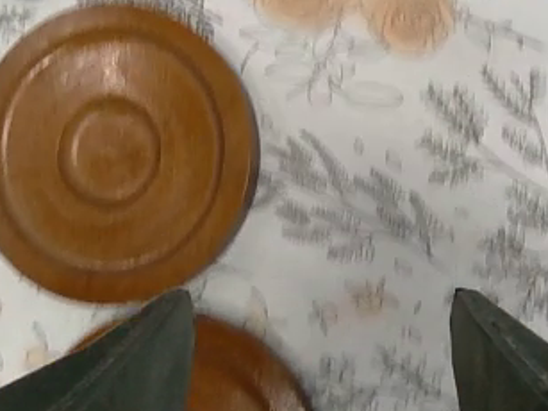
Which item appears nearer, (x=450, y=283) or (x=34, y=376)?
(x=34, y=376)

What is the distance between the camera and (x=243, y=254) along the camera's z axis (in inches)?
10.01

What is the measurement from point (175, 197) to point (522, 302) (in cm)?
12.5

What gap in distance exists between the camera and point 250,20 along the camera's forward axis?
0.843 feet

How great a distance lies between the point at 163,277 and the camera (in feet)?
0.82

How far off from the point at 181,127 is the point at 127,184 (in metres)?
0.03

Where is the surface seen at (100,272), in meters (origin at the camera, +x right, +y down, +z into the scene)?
(-0.062, 0.024, 0.258)

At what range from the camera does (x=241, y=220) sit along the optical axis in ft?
0.82

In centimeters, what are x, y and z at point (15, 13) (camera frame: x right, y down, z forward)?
(-10.0, -7.5, 28.2)

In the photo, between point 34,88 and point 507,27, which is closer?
point 507,27

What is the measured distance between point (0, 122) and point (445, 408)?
192 mm

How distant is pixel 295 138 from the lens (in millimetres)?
251

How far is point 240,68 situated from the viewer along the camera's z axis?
10.13 inches

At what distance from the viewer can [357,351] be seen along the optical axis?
0.24 m

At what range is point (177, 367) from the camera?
134 millimetres

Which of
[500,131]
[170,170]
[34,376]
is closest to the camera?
[34,376]

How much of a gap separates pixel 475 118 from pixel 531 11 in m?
0.04

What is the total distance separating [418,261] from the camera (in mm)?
238

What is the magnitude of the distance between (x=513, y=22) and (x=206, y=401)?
168 millimetres

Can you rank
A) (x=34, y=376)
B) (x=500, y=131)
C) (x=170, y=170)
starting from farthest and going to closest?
(x=170, y=170)
(x=500, y=131)
(x=34, y=376)

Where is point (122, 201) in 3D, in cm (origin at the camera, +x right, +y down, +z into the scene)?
(-5.4, -0.2, 25.9)

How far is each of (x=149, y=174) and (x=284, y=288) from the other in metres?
0.06
